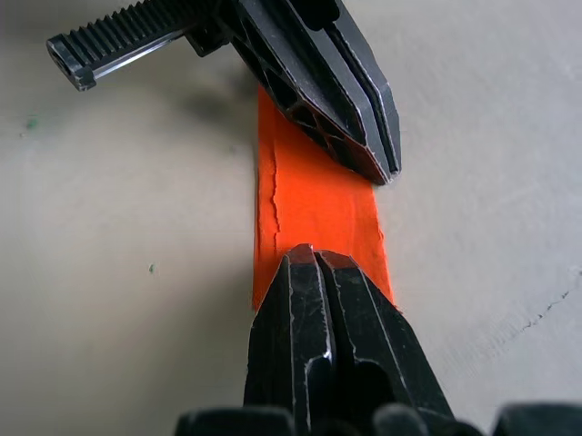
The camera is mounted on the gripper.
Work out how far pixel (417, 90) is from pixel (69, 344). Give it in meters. About 0.152m.
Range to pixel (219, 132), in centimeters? About 13.3cm.
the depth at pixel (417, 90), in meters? About 0.145m.
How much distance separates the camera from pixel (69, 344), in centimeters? About 10.1cm.
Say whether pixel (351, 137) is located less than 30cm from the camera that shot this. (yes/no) Yes.
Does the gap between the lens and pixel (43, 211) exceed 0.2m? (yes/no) No.
